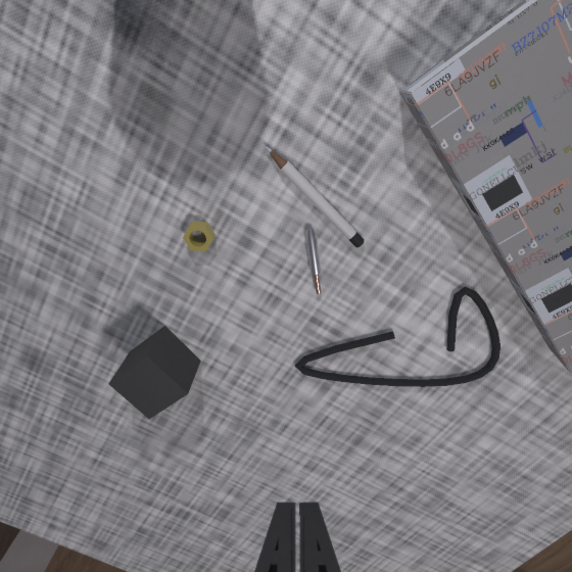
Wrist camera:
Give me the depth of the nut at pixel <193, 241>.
32 centimeters from the camera.
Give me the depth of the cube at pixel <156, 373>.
33 centimeters from the camera.
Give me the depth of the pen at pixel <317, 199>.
30 centimeters from the camera.
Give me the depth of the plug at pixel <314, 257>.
32 centimeters from the camera.
